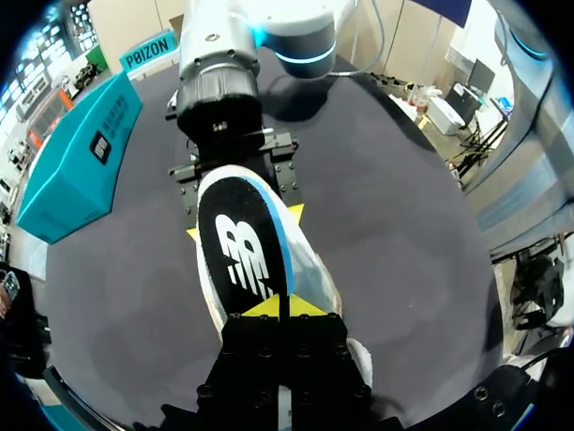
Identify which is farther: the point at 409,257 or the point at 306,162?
the point at 306,162

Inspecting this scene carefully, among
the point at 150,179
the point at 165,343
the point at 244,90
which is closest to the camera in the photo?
the point at 244,90

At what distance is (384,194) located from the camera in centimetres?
26.5

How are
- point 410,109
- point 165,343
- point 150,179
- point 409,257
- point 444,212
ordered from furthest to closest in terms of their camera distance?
point 410,109 → point 150,179 → point 444,212 → point 409,257 → point 165,343

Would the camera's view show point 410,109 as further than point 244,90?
Yes

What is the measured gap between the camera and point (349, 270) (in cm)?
22.0

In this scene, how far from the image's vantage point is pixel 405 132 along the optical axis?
1.077 ft

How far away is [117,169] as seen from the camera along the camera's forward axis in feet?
0.93

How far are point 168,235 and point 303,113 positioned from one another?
12.15 inches

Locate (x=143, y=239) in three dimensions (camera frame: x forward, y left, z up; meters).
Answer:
(0.232, 0.207, -0.034)

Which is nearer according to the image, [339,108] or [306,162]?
[306,162]

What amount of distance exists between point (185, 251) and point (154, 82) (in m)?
0.67

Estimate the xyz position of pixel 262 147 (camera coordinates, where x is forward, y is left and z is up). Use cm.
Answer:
(17.9, 2.3, 6.4)

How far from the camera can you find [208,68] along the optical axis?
0.13 metres

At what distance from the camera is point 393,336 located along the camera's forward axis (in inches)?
7.22

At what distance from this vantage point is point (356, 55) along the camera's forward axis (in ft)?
5.05

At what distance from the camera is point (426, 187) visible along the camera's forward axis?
0.27 meters

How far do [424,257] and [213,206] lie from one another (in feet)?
0.88

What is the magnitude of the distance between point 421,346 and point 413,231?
0.16 metres

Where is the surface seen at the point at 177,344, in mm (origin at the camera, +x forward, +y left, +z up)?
(177, 133, -156)

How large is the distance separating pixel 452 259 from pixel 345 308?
0.19 meters

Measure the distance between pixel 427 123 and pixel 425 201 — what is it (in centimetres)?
207.7

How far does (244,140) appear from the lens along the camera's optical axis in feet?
0.58
